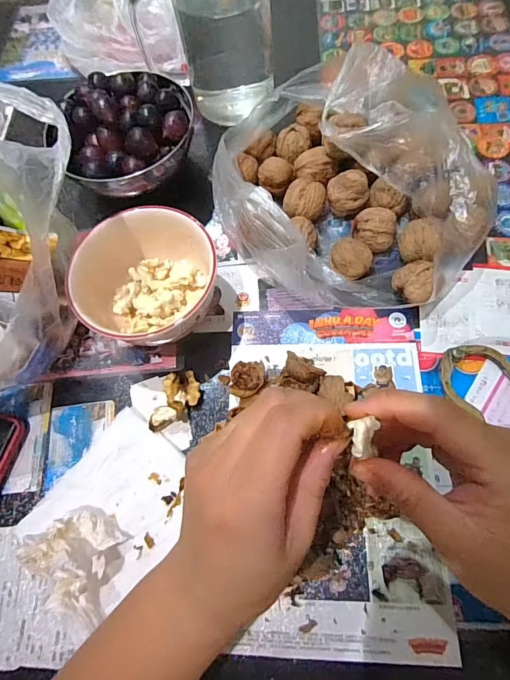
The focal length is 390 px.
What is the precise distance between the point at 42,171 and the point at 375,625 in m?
0.363

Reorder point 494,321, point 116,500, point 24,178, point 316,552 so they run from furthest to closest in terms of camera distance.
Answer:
1. point 494,321
2. point 116,500
3. point 316,552
4. point 24,178

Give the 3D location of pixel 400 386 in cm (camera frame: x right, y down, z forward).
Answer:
(11.7, 3.7, 31.7)

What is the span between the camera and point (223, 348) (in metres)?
0.340

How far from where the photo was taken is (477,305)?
336mm

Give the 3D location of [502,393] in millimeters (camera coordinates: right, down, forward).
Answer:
(194, 42, 309)

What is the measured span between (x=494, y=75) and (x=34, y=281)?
0.510m

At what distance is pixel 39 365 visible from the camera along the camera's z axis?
0.977ft

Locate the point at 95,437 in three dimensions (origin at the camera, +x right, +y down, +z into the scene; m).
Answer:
(-0.130, 0.079, 0.320)

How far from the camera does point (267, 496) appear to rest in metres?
0.146

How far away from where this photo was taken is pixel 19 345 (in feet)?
0.889

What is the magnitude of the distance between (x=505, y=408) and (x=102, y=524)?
0.312 m

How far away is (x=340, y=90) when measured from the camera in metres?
0.314

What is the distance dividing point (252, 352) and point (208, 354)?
0.038 m

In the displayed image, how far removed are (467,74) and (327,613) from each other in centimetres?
53.8

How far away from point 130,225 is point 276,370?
0.570ft

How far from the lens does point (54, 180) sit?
0.837ft

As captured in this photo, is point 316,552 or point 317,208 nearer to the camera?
point 316,552

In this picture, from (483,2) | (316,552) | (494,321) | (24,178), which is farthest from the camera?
(483,2)

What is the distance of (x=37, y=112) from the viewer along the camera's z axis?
0.899ft

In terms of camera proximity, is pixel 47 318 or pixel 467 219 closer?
pixel 47 318

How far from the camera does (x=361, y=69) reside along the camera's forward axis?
12.65 inches
